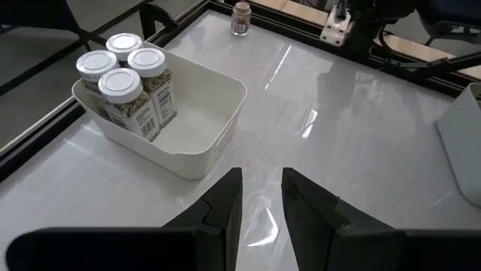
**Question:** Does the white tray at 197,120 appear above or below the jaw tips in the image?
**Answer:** The white tray at 197,120 appears above the jaw tips in the image.

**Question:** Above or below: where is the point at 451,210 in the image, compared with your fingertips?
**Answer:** In the image, the point at 451,210 is below the fingertips.

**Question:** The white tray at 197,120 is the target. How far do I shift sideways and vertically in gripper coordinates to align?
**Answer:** It's 8.2cm to the left and 5.1cm down.

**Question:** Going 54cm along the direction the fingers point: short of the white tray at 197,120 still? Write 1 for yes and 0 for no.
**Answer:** 0

